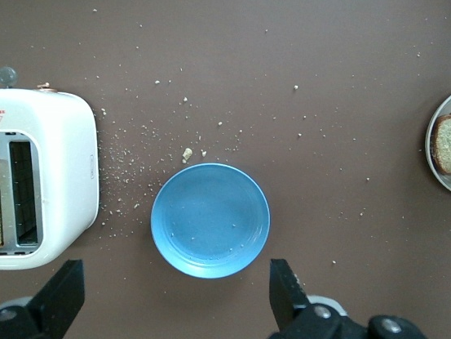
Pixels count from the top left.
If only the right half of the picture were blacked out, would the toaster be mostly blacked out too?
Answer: No
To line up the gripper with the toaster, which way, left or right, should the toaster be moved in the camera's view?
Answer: Right
